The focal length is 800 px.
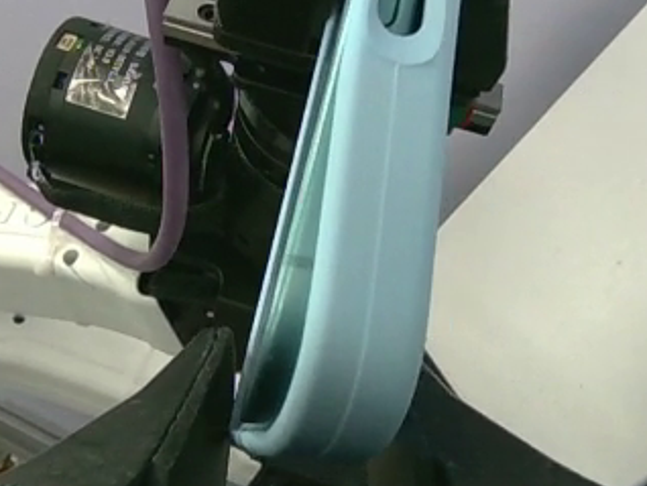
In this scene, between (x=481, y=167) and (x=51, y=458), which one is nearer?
(x=51, y=458)

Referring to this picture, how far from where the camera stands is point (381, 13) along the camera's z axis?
0.295ft

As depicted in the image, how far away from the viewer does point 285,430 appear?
85mm

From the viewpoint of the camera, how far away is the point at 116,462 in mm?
84

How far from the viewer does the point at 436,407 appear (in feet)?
0.343

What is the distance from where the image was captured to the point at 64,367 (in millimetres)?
443

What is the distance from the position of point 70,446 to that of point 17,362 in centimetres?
38.1

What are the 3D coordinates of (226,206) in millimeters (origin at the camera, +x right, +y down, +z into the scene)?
(-34, -13, 283)

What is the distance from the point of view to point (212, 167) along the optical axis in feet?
0.887

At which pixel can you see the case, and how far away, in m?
(371, 171), 0.084 m

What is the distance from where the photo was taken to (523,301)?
597mm

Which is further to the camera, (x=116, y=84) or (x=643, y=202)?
(x=643, y=202)

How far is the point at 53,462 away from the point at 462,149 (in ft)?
2.348

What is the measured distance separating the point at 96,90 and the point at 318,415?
0.207m

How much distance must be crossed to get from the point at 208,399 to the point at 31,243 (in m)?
0.270

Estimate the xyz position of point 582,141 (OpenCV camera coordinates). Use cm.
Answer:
(21.2, -8.3, 65.6)

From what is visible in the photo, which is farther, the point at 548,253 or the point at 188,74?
the point at 548,253

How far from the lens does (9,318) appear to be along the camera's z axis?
0.440 meters
